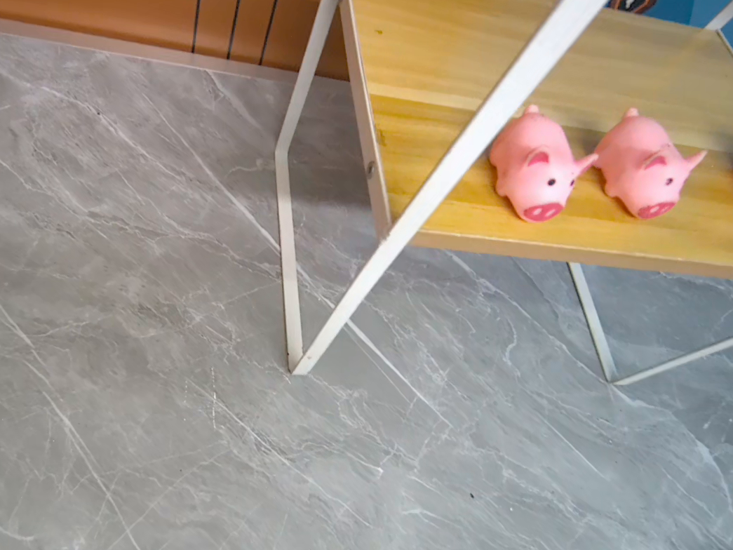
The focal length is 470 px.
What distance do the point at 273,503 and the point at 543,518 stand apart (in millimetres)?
202

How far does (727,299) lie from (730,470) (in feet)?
0.587

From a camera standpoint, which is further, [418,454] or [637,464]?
[637,464]

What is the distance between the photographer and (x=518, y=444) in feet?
1.305

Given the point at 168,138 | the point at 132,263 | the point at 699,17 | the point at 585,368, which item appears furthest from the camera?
the point at 699,17

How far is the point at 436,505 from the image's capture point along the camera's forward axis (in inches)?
13.54

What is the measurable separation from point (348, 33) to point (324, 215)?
0.536 feet

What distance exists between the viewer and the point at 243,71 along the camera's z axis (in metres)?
0.481

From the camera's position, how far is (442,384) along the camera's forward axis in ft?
1.297

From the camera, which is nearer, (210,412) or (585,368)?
(210,412)

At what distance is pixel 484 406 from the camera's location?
402 millimetres

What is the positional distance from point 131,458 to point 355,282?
0.175 meters

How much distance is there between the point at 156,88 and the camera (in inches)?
16.55

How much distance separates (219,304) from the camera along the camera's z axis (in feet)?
1.129

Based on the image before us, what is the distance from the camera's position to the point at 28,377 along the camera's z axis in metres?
0.258

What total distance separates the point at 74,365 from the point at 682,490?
476mm

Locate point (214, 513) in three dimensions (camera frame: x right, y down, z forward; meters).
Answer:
(-0.094, 0.141, 0.274)

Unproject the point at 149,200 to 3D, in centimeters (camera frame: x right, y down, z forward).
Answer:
(-17.6, -5.9, 36.1)

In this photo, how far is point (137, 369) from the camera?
0.294 metres

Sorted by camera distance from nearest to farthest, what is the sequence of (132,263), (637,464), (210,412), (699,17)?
(210,412) → (132,263) → (637,464) → (699,17)

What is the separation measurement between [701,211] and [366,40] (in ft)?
0.653

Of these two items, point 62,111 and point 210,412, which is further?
point 62,111

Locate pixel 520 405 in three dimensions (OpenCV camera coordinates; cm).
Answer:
(11.6, 9.9, 41.8)
